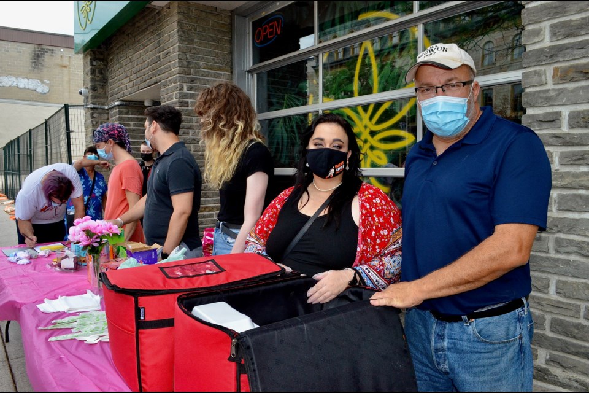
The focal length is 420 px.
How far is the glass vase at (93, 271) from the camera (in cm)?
242.2
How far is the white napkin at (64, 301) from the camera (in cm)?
218.9
